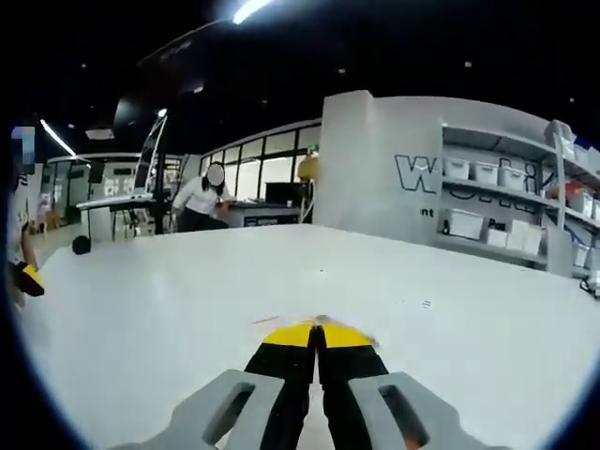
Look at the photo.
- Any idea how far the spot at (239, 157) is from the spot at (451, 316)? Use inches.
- 218.2 in.
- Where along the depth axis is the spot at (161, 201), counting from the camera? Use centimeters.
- 57.7 cm.
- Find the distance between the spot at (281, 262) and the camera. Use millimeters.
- 429 mm.
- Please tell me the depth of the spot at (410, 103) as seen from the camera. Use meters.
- 2.140 m.
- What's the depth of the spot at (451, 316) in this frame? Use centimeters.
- 21.9 cm.
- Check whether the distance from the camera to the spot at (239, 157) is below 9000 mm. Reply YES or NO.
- YES.
